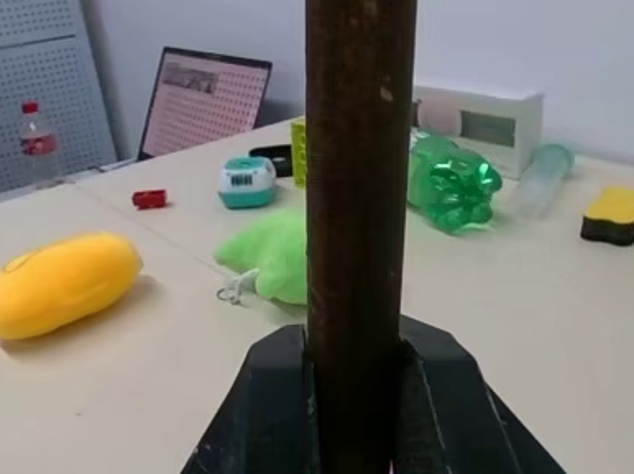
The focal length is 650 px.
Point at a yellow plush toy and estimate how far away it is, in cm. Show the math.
Position in the image: (64, 281)
Opposite edges: (44, 248), (75, 320)
Apparent span = √((75 − 44)² + (320 − 248)²) = 78 px
True span ≈ 5.3 cm
Distance = focal length × true span ÷ apparent span = 650 × 5.3 ÷ 78 = 44.2 cm
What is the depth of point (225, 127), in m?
1.088
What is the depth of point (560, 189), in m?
0.575
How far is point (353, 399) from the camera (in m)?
0.084
